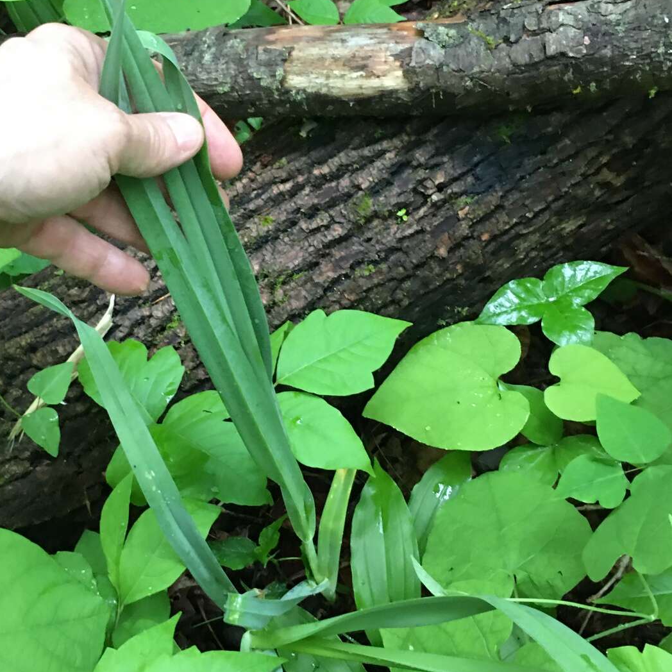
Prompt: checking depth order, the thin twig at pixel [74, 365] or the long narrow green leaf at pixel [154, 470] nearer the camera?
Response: The long narrow green leaf.

